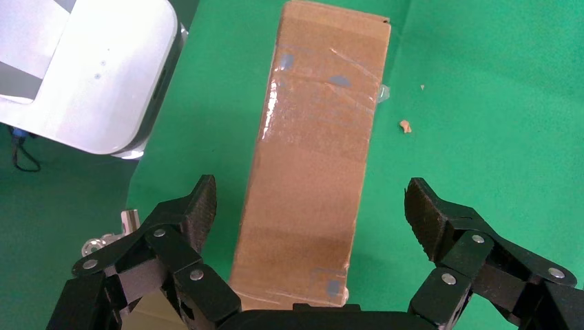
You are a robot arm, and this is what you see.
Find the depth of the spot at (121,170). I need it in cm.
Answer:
Approximately 101 cm
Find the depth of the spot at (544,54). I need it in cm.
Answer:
Approximately 38 cm
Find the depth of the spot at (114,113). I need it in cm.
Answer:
Approximately 76 cm
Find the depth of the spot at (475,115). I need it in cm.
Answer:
Approximately 37 cm
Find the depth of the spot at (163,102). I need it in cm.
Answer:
Approximately 38 cm
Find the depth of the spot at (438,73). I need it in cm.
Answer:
Approximately 38 cm
